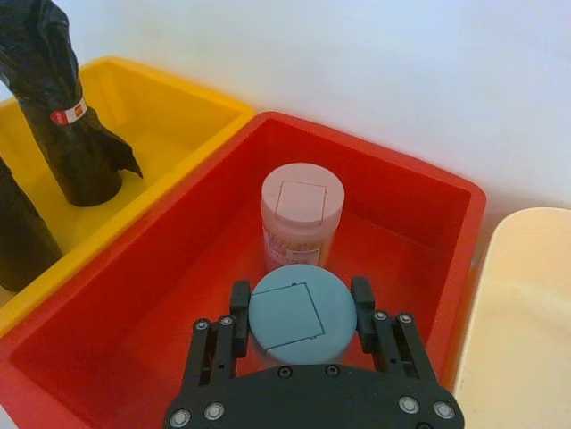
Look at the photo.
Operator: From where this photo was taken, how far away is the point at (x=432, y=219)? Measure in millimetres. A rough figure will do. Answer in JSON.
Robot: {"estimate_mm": 262}
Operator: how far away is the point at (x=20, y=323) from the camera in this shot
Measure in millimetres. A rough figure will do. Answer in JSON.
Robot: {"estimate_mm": 162}
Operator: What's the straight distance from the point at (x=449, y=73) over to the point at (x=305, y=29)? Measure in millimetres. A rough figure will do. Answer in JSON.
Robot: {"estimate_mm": 102}
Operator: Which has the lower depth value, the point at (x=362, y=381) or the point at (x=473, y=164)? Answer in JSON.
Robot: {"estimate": "point at (x=362, y=381)"}
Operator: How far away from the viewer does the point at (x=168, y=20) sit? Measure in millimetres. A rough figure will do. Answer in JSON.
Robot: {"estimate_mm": 301}
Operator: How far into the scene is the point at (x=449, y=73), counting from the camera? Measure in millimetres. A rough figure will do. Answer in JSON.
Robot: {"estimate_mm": 216}
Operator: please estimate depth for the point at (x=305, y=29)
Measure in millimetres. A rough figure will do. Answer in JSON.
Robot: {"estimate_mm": 245}
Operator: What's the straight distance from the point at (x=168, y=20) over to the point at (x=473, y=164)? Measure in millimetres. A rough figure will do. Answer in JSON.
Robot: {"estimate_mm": 275}
